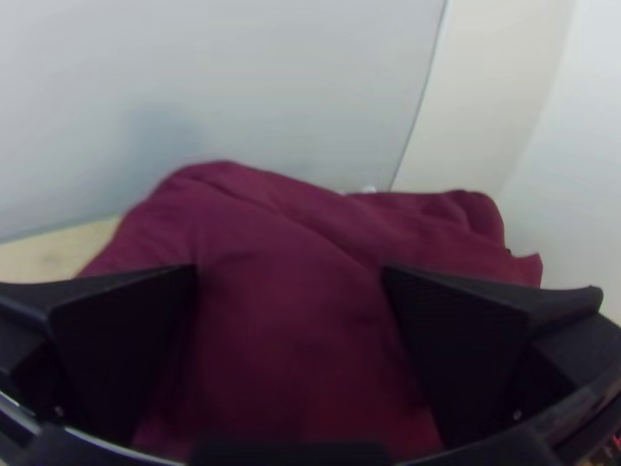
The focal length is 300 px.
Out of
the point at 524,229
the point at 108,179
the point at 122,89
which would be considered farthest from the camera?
the point at 524,229

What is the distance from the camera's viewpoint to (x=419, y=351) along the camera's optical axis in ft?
0.28

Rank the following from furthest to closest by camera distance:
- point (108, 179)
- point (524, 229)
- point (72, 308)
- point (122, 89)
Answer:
point (524, 229), point (108, 179), point (122, 89), point (72, 308)

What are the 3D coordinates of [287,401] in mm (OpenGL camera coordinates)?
(-6, -54, -83)

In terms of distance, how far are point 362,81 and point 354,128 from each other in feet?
0.27

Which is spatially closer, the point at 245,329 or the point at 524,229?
the point at 245,329

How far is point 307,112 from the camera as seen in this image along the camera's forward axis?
0.39 metres

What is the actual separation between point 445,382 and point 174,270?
87 millimetres

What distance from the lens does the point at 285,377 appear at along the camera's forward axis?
0.283 ft

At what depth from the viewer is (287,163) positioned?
43.3 centimetres

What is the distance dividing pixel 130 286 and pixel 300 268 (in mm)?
57

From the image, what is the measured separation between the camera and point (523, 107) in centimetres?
76.8

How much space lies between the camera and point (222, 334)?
0.09m

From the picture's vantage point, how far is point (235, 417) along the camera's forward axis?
0.259ft

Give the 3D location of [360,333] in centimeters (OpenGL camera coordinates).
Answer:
(1.7, -3.5, -9.8)

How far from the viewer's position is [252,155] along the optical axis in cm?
38.9

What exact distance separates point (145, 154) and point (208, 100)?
9.9 centimetres

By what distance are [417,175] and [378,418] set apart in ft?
2.11

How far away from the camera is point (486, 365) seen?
2.15 inches

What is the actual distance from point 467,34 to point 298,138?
400 millimetres

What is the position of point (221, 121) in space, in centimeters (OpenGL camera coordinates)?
(-10.8, 13.4, -32.8)

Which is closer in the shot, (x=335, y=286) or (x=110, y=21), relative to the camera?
(x=335, y=286)

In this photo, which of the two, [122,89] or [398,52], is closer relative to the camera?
[122,89]
